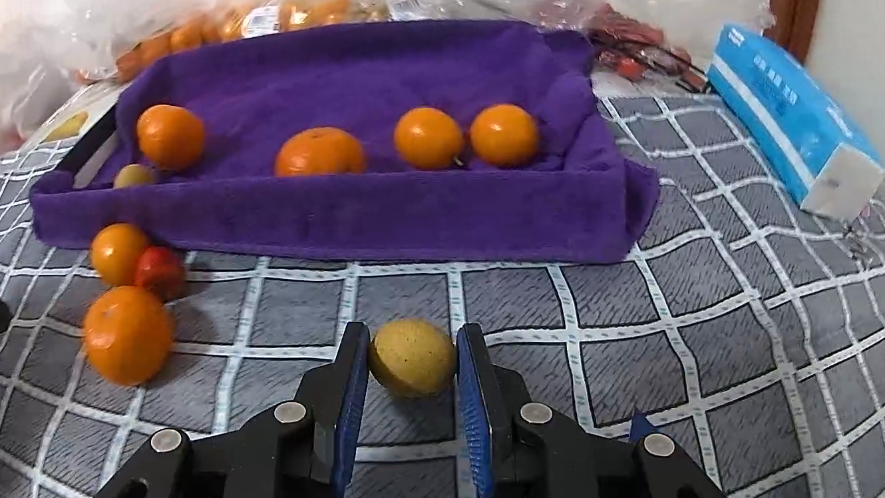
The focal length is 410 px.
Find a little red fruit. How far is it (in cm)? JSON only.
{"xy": [160, 271], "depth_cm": 15.4}
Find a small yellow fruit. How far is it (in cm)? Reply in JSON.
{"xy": [412, 357], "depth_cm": 10.6}
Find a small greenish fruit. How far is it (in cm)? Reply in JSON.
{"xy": [133, 176], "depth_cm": 18.7}
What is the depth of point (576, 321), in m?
0.143
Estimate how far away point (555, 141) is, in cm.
19.9
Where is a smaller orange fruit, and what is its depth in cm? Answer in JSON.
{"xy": [118, 252], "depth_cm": 15.3}
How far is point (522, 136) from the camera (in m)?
0.189
